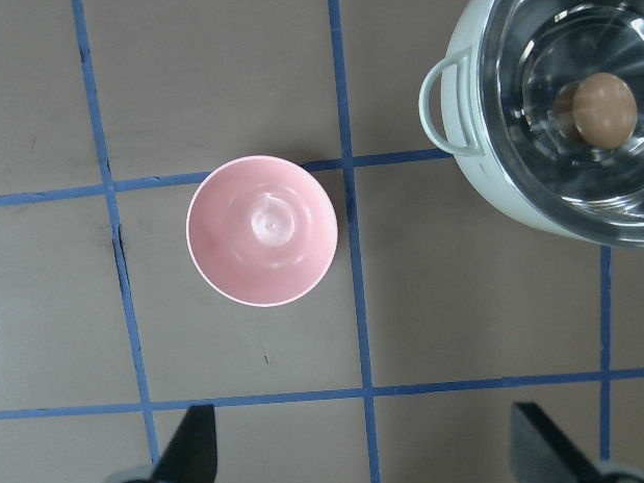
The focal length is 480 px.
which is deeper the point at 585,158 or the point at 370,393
the point at 370,393
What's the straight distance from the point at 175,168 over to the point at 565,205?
348 millimeters
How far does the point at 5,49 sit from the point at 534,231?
542 millimeters
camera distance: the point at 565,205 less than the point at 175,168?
yes
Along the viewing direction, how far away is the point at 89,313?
509 millimeters
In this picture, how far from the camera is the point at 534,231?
464 millimeters
